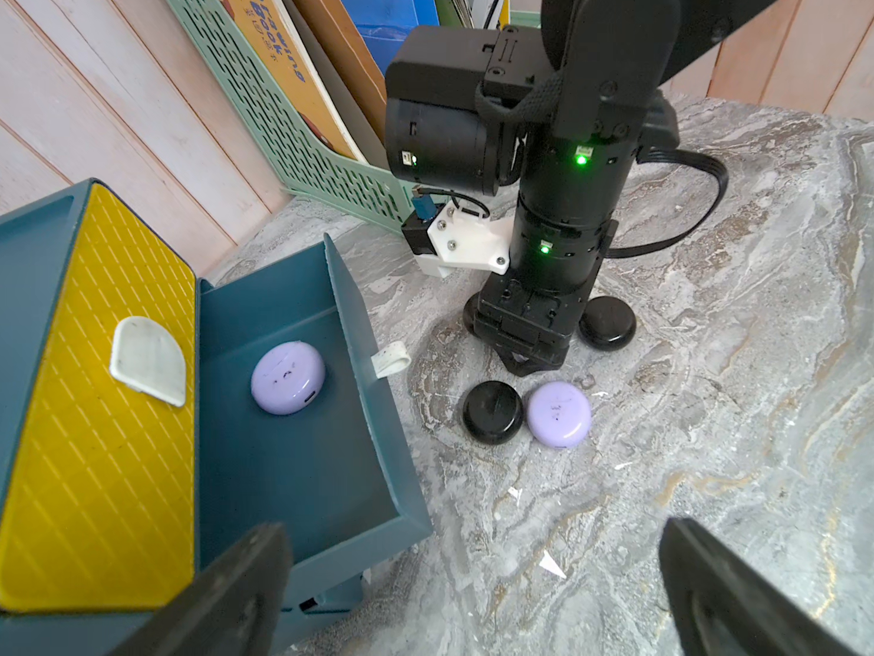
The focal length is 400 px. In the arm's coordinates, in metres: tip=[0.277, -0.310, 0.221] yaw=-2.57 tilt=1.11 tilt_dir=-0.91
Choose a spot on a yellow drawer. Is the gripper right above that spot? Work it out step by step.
Yellow drawer: pixel (101, 408)
Spot straight below the gripper: (533, 588)
Error right in the picture ~ -0.144 m
Error up in the picture ~ 0.045 m
Picture right, in the arm's axes = (cos(yaw), sin(yaw)) = (cos(-2.57), sin(-2.57)) = (-0.841, -0.541)
Picture up, in the arm's axes = (-sin(yaw), cos(yaw)) = (0.541, -0.841)
Move = error right * picture right + error up * picture up = -0.144 * (-0.841, -0.541) + 0.045 * (0.541, -0.841) = (0.145, 0.040) m
New position = tip + move = (0.277, -0.310) + (0.145, 0.040) = (0.422, -0.270) m
Distance to move = sqrt(0.145**2 + 0.040**2) = 0.150 m
Lined up (within 0.02 m)? 0.150 >= 0.02, so no
